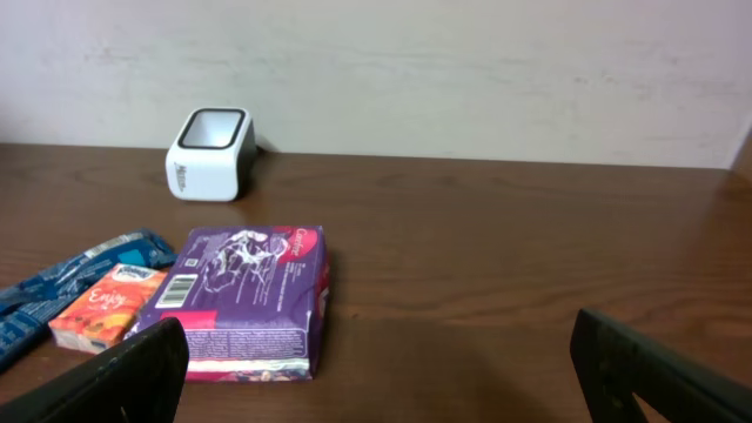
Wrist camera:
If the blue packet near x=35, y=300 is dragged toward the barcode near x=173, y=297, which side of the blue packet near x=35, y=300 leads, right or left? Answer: right
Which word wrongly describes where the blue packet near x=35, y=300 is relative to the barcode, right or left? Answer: right
